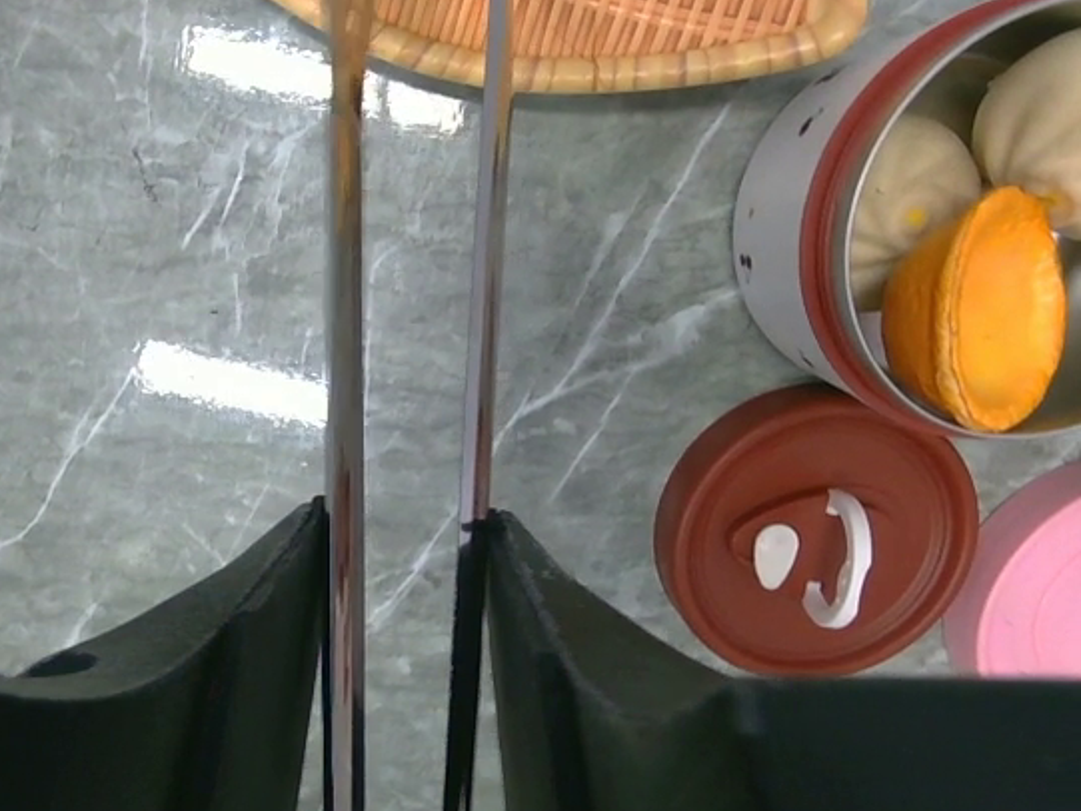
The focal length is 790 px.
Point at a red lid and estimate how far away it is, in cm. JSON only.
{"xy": [816, 526], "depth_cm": 28.2}
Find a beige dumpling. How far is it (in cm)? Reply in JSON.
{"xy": [924, 180], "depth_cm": 21.7}
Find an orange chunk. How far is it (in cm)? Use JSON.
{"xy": [982, 326], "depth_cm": 21.2}
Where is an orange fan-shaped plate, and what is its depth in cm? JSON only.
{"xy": [612, 16], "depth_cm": 23.3}
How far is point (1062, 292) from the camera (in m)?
0.214
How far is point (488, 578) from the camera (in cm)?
13.1
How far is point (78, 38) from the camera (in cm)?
25.1
